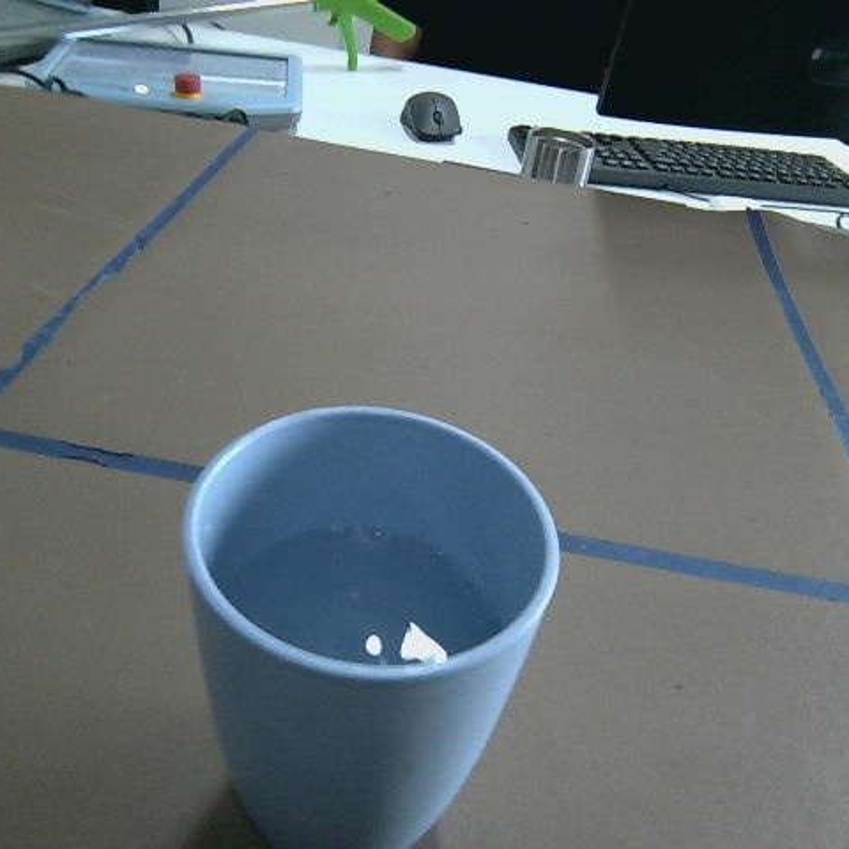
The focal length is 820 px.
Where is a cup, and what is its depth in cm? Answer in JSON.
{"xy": [372, 552], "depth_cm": 22.6}
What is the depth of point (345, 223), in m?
0.54
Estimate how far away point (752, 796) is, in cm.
24.8
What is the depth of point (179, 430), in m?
0.35
